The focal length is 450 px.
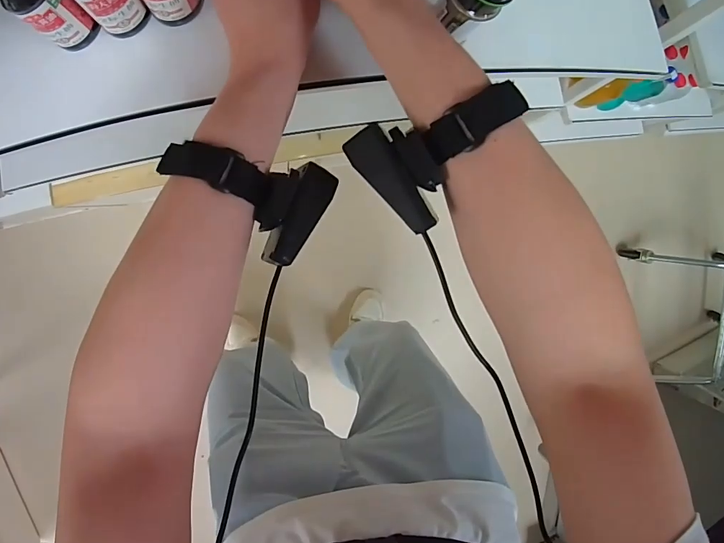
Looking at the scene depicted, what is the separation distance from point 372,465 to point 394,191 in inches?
16.37

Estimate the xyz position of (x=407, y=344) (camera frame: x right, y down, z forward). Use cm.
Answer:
(7.9, 12.4, 74.9)

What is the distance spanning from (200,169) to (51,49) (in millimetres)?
215

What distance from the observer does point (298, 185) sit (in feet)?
0.919

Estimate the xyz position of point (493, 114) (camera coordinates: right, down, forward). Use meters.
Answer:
(0.074, -0.085, 0.228)

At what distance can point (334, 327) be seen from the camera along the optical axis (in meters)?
1.294

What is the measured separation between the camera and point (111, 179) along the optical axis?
707mm

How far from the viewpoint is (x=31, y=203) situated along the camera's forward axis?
2.167 feet

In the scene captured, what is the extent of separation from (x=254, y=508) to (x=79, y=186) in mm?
627

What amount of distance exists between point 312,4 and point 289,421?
1.838ft

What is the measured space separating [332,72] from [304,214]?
0.121 m

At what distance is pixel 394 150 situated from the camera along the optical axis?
24.6 centimetres

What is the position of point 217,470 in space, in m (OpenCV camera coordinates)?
(-0.195, 0.284, 0.556)

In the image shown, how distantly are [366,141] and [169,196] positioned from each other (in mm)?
124

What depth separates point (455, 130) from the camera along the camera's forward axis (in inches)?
9.20

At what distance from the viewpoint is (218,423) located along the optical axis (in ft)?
2.126

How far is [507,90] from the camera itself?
8.99 inches

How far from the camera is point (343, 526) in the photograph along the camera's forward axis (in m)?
0.431
